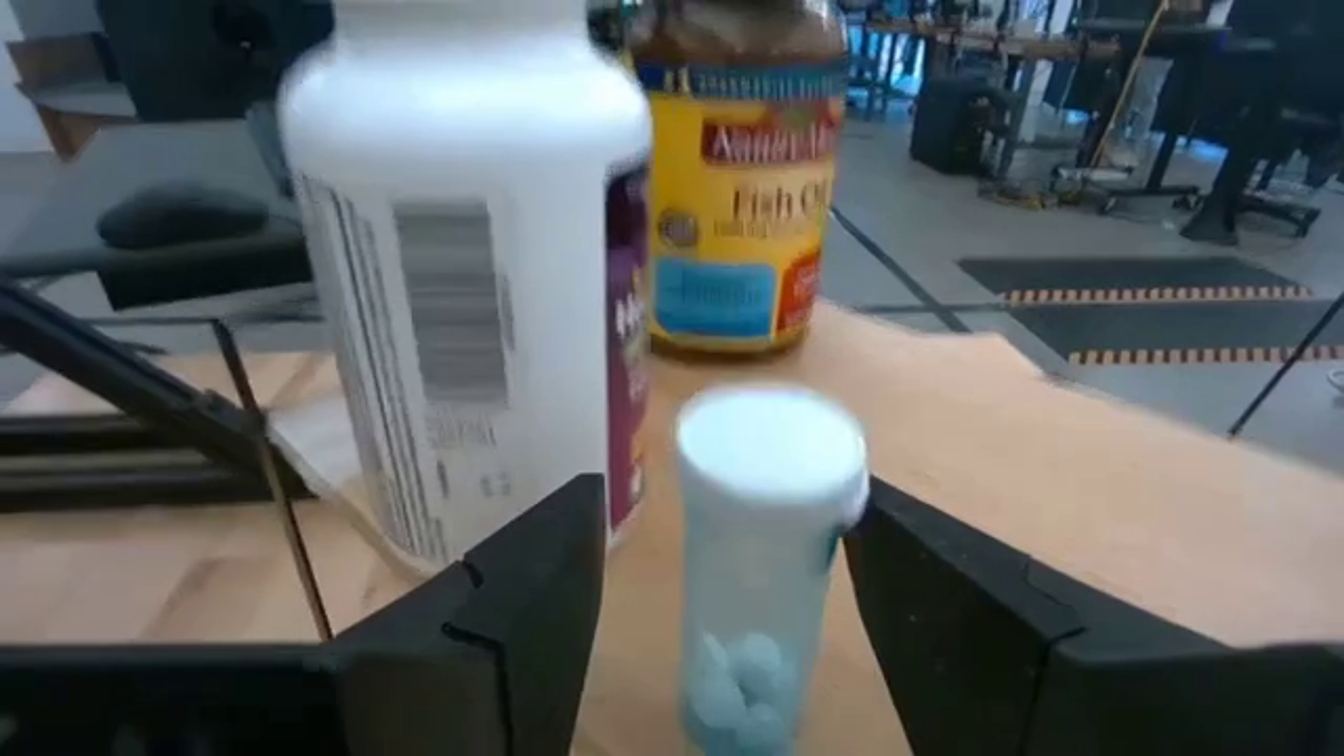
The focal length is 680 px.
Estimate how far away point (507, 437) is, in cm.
12.7
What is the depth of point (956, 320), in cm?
256.6
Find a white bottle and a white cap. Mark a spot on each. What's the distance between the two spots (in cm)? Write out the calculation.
White bottle: at (465, 122), depth ≈ 9.9 cm
White cap: at (771, 450), depth ≈ 9.6 cm
Gap across the image ≈ 6.5 cm
Depth gap = 9.9 − 9.6 = 0.3 cm
Straight-line distance = √(gap across the image² + depth gap²) = √(6.5² + 0.3²) = 6.5 cm
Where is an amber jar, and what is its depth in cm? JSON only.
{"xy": [740, 61], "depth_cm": 18.8}
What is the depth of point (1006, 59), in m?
4.451
